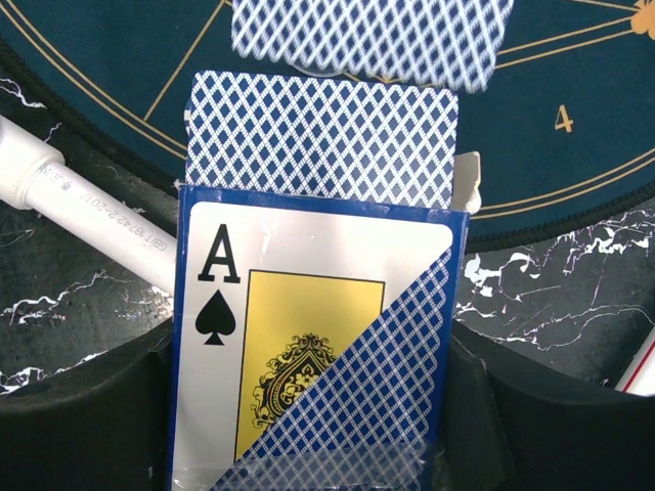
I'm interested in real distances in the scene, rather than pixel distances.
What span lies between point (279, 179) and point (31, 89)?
0.193 m

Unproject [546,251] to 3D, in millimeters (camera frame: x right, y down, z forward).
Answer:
(128, 3, 262)

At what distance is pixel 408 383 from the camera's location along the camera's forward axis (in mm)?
103

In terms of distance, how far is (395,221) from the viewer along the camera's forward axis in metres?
0.101

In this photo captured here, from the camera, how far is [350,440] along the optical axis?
0.335 ft

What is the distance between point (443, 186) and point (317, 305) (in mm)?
40

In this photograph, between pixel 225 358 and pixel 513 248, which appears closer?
pixel 225 358

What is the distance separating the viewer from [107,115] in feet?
0.730

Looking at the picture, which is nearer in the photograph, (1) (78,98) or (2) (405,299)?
(2) (405,299)

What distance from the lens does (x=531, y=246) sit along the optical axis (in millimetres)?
260

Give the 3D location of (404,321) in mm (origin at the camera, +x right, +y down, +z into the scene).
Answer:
(18, 17, 102)

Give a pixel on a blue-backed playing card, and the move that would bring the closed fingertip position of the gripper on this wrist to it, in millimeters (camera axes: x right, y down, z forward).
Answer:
(320, 138), offset (4, -45, -47)

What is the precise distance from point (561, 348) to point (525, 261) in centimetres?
5.8

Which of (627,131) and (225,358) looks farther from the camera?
(627,131)

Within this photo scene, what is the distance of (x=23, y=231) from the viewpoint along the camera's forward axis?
0.225 meters

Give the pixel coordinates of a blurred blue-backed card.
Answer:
(373, 36)

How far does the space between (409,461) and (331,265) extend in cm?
4.9

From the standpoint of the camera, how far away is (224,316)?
10.0 cm

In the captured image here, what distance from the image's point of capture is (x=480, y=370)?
85mm
